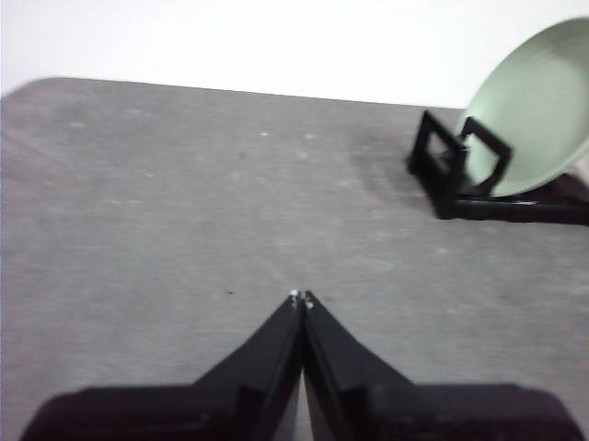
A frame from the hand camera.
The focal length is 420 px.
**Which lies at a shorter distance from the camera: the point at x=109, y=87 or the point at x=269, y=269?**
the point at x=269, y=269

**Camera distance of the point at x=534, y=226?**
around 444 mm

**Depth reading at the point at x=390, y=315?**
around 307 mm

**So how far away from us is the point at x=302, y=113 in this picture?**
around 672 mm

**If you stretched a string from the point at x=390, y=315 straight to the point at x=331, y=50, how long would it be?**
around 552 mm

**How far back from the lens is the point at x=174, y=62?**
around 702 mm

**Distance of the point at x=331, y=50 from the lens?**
around 721 mm

